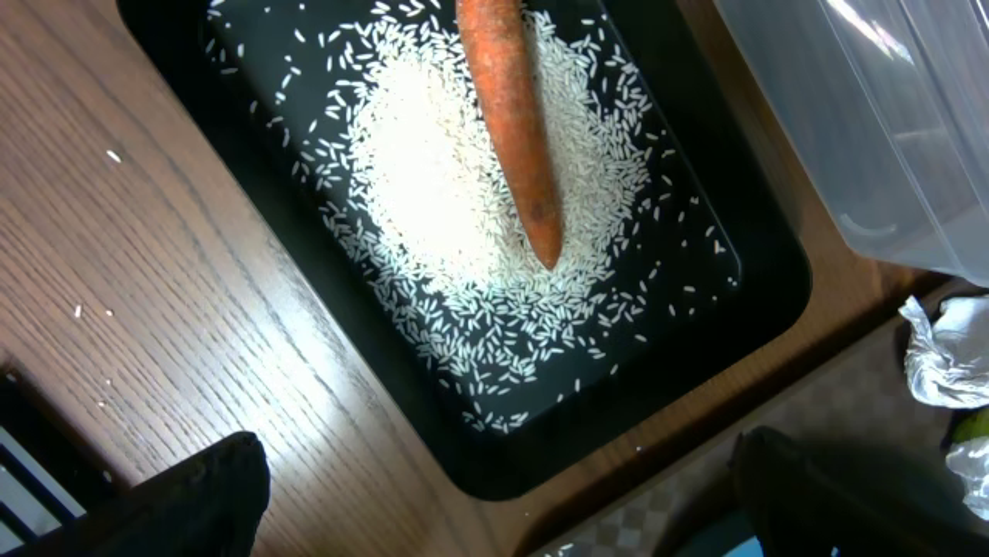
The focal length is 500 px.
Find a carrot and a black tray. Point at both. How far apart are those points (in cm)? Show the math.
Carrot: at (510, 92), depth ≈ 21.3 cm
Black tray: at (496, 464), depth ≈ 25.2 cm
Gap across the image ≈ 17.3 cm
Depth gap = 25.2 - 21.3 = 3.9 cm
Total distance = √(gap across the image² + depth gap²) = √(17.3² + 3.9²) = 17.7 cm
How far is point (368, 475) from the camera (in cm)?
26.8
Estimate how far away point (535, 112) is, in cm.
22.1
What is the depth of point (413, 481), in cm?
27.0
